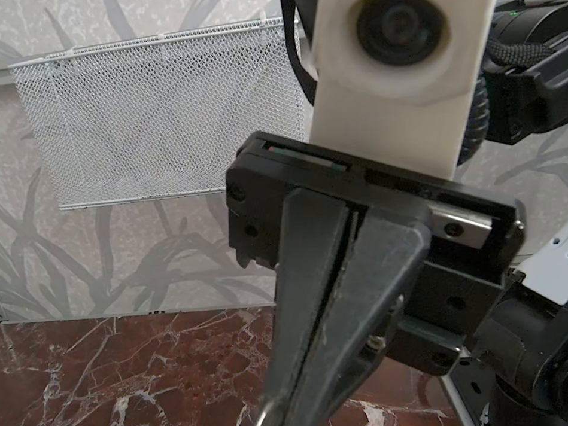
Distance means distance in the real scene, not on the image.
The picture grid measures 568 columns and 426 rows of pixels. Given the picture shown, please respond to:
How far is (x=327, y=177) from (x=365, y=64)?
0.050m

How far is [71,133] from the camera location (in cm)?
55.6

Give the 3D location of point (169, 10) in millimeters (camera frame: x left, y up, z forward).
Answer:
(159, 258, 546)

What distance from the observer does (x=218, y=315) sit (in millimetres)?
610

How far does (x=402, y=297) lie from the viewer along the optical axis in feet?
0.435

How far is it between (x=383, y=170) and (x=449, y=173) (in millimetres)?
21

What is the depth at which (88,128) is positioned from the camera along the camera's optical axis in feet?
1.872

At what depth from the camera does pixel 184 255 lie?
2.232ft

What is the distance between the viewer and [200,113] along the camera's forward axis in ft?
1.902

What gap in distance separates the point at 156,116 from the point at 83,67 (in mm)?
112

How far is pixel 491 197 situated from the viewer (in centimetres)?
14.1

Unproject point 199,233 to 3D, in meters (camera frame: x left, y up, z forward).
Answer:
(0.145, -0.033, 0.668)

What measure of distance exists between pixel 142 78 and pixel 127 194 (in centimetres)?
15.5

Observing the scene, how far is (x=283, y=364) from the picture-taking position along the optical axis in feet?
0.356

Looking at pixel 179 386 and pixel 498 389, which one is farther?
pixel 179 386

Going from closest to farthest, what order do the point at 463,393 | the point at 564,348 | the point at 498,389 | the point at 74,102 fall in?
1. the point at 564,348
2. the point at 498,389
3. the point at 463,393
4. the point at 74,102

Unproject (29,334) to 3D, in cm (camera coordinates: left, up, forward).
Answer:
(40.8, -18.2, 59.7)

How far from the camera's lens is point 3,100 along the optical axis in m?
0.579

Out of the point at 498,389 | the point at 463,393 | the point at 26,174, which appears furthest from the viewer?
the point at 26,174

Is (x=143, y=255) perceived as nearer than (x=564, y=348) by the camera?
No

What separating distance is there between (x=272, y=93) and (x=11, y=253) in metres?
0.529

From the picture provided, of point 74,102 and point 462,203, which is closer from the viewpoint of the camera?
point 462,203

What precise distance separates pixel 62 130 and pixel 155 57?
0.525 feet
